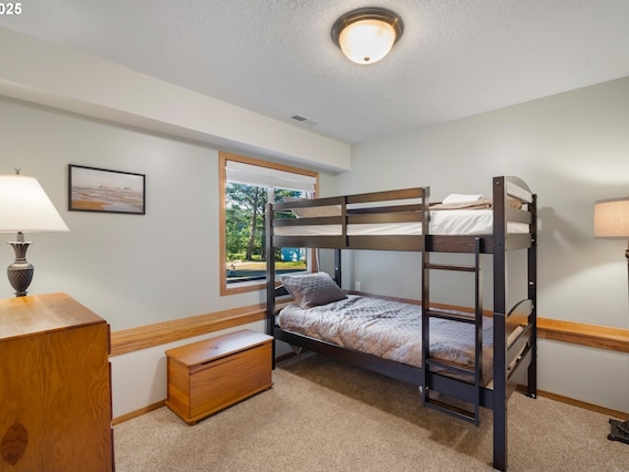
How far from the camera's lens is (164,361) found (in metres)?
2.52

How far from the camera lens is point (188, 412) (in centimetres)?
224

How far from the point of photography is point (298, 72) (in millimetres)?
2233

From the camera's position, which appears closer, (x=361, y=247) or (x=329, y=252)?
(x=361, y=247)

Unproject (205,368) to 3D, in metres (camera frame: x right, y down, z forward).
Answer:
(-0.79, 0.97, 2.30)

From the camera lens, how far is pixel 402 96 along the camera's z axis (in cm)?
260

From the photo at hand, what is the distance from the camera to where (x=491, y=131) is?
2.88 metres

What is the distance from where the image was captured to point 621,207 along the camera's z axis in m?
1.90

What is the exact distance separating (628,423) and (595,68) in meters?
2.43

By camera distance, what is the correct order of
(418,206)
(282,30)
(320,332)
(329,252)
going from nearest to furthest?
(282,30)
(418,206)
(320,332)
(329,252)

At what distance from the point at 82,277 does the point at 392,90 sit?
8.85 feet

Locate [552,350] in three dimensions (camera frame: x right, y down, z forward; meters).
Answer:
(1.96, 0.95, 2.50)

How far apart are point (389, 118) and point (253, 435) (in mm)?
2939

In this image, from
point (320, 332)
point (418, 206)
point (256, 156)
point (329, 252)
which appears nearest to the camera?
point (418, 206)

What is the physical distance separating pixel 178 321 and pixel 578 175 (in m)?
3.52

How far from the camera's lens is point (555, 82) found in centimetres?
231

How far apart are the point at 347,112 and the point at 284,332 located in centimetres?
221

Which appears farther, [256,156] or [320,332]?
[256,156]

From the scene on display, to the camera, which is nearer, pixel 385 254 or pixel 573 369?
pixel 573 369

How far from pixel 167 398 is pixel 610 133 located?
13.1 feet

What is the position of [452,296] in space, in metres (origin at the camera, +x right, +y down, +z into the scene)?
(1.40, 0.61, 3.11)

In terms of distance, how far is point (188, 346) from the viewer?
8.45 feet

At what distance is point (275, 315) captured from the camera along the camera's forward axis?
10.6 feet
